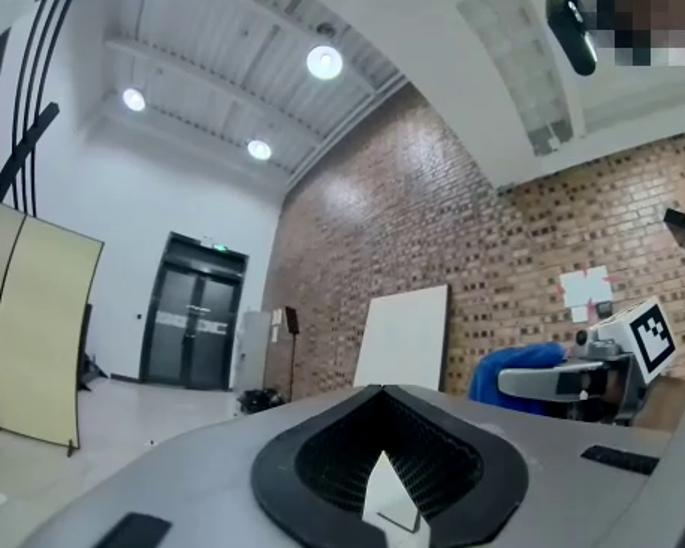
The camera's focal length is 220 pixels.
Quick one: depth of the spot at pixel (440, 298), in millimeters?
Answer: 1708
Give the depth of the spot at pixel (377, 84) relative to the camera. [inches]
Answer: 147.3
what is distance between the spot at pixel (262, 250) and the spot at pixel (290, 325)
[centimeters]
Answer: 326.6
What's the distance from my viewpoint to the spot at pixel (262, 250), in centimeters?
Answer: 589.6
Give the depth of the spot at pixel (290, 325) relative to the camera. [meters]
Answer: 3.241
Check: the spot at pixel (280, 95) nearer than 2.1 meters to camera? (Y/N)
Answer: N.
